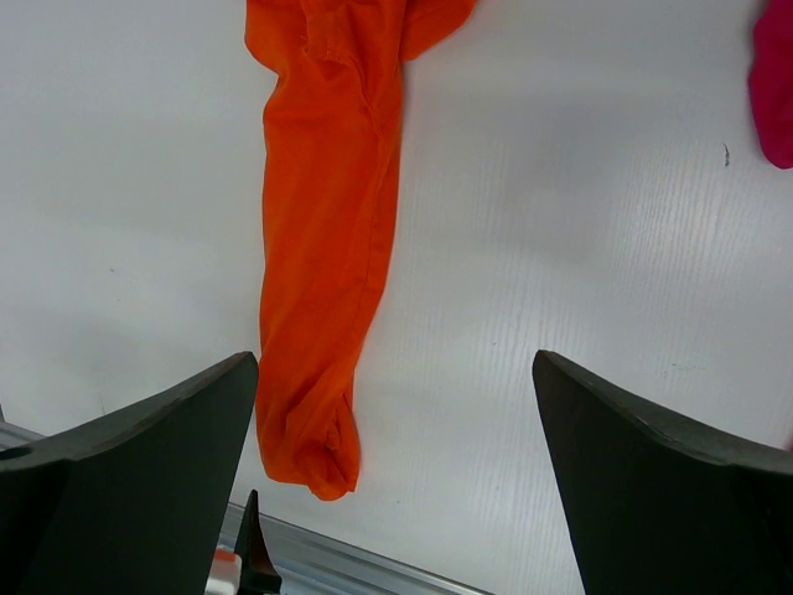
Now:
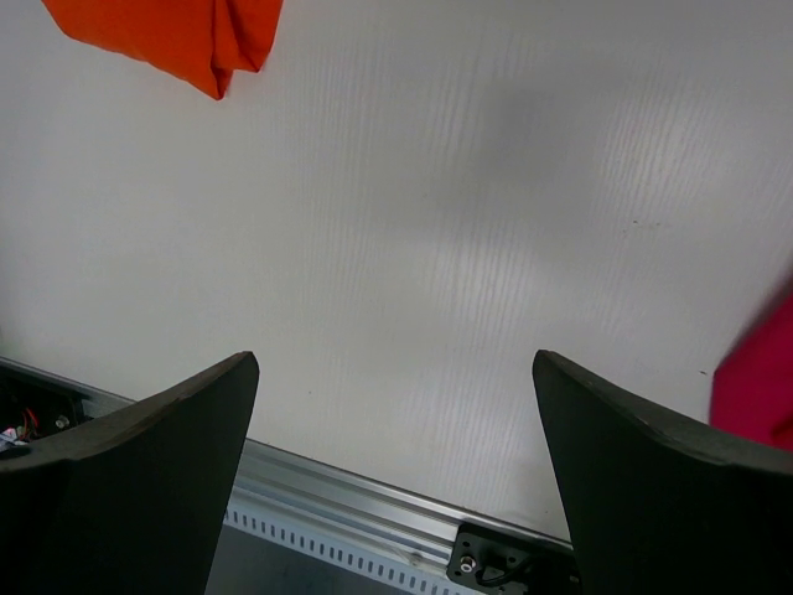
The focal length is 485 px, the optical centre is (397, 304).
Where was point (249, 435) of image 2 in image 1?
[342, 539]
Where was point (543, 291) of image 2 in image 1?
hidden
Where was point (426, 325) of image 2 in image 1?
[500, 445]
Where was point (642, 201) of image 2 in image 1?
[677, 347]
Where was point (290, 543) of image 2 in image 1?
out of view
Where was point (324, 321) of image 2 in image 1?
[410, 441]
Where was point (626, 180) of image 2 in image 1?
[661, 331]
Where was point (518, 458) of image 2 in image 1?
hidden
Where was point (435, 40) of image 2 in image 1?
[497, 230]
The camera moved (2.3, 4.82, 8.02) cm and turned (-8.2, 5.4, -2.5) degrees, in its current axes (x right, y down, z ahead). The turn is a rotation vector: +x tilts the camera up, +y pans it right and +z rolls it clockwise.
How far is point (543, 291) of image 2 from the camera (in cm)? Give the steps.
Same point in image 1: hidden, so can't triangulate
Estimated depth ≈ 31.9 cm
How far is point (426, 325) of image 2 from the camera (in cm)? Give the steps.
Same point in image 1: (500, 445)
Lens distortion: small
With the camera's turn undone = (500, 445) rotated by (8.2, -5.4, 2.5) degrees = (446, 374)
Shift in y = 374 − 325 = 49 px
Pixels from centre = 374 − 304 = 70 px
Depth = (focal length × move down − pixels from centre × move ahead) ÷ shift = (485 × 4.82 − 70 × 8.02) ÷ 49 = (2337.7 − 561.4) ÷ 49 = 1776.3 ÷ 49 = 36.3 cm
